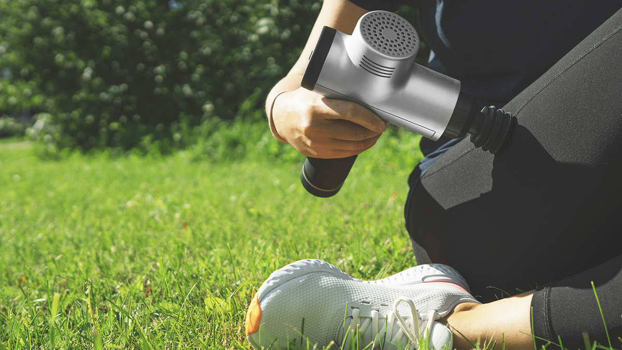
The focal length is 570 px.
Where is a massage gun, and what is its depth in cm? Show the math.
Position in the image: (392, 92)
Edges: (306, 69), (511, 125)
Size in pixels = √((511 − 306)² + (125 − 69)²) = 213 px
Physical size ≈ 20.4 cm
Distance = focal length × physical size / size in pixels = 570 × 20.4 / 213 = 54.6 cm
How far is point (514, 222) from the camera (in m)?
0.586
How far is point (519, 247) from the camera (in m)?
0.590
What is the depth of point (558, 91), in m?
0.556
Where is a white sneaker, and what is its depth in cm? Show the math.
Position in the image: (354, 308)
Edges: (248, 312), (476, 301)
Size in pixels = √((476 − 248)² + (312 − 301)²) = 228 px
Physical size ≈ 22.1 cm
Distance = focal length × physical size / size in pixels = 570 × 22.1 / 228 = 55.2 cm
